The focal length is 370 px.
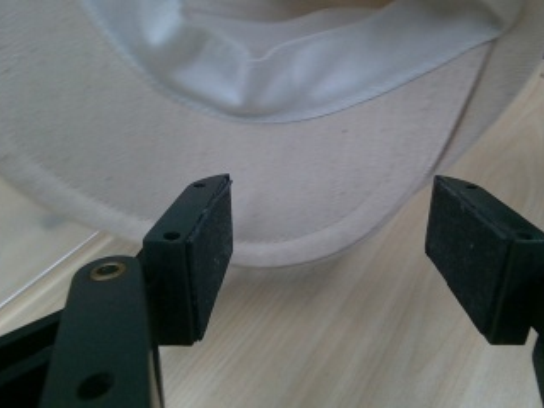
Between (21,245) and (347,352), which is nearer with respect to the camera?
(347,352)

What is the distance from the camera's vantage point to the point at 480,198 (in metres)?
0.087

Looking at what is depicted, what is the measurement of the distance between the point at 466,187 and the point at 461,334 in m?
0.112

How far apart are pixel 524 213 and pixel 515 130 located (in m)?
0.089

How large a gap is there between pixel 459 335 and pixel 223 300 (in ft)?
0.393

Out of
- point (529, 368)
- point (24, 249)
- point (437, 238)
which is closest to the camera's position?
point (437, 238)

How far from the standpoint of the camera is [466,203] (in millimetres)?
85

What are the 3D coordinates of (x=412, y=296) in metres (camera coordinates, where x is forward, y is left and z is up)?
(0.187, -0.074, -0.049)

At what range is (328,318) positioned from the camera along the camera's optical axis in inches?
7.23

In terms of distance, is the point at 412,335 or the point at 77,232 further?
the point at 77,232

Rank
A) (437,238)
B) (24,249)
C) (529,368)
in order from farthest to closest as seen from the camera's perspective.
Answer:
(24,249), (529,368), (437,238)

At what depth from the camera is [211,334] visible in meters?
0.185

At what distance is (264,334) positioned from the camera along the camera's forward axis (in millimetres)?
182

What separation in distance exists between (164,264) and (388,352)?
13.4 cm

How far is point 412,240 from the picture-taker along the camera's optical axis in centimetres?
21.0

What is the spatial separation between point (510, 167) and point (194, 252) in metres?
0.250

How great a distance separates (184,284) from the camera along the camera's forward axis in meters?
0.077

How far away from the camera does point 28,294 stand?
0.205 m

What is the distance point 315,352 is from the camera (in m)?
0.173

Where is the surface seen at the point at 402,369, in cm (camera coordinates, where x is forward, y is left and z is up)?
(16.4, -6.0, -7.6)

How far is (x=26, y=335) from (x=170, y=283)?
0.025 metres

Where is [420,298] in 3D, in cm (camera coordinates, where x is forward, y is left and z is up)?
(18.6, -7.8, -4.9)

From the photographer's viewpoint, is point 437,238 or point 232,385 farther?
point 232,385
